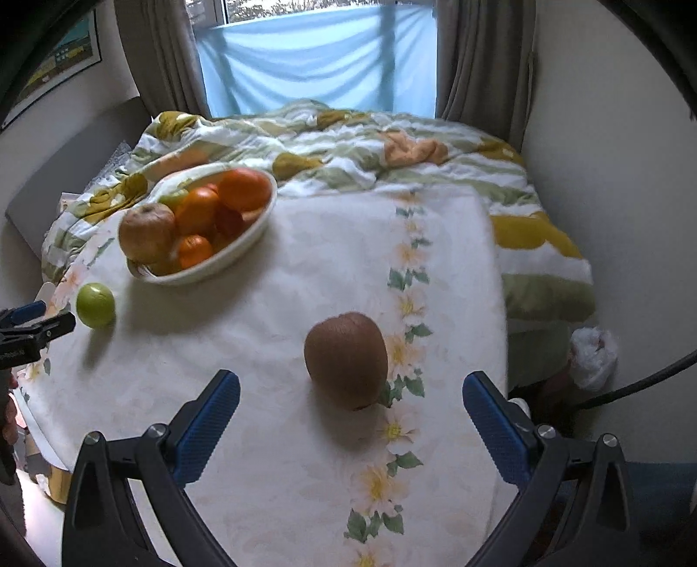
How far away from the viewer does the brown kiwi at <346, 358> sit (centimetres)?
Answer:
Around 15.6 centimetres.
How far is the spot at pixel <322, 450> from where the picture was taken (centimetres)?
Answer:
It's about 15.6 centimetres away.
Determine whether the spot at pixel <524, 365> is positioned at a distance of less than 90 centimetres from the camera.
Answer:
Yes
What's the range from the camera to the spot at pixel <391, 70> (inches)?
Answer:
Roughly 38.4 inches from the viewpoint.
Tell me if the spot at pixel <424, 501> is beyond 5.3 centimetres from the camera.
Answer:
Yes
